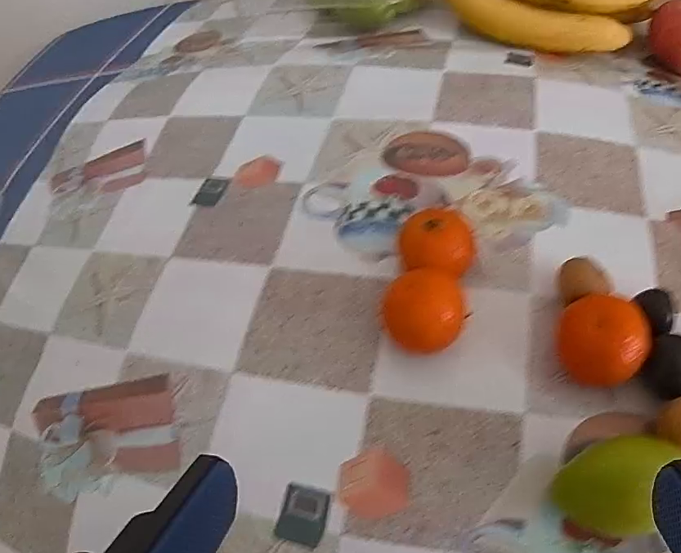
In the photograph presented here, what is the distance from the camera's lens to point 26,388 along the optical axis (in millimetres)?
254

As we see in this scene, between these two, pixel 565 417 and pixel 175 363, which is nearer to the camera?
pixel 565 417

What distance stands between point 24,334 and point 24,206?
13.6 cm

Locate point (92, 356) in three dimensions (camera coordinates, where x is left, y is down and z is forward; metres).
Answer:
(0.142, 0.041, 0.257)

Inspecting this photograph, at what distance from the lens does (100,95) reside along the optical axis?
1.368 feet

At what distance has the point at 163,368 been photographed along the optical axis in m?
0.244

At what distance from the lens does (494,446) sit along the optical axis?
19.3 centimetres

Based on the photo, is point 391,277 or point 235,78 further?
point 235,78

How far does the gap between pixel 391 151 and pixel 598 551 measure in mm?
249

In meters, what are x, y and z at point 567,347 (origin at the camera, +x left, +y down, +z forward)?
(-0.092, 0.029, 0.189)

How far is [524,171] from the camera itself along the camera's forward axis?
0.279m

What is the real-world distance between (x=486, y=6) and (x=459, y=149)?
0.157 m

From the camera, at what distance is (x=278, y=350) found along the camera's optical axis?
23.9cm

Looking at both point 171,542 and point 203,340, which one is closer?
point 171,542

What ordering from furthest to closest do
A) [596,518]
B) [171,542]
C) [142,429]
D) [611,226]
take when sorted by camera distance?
[611,226], [142,429], [596,518], [171,542]

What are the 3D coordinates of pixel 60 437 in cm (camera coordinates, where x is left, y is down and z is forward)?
(15.5, 8.1, 23.1)

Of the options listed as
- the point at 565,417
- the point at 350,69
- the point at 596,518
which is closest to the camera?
the point at 596,518

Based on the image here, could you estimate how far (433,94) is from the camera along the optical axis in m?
0.334

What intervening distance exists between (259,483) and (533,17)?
14.71 inches

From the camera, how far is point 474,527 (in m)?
0.174

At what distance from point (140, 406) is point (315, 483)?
0.100 meters

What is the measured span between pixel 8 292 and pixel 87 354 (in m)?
0.111

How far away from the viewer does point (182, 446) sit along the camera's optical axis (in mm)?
218
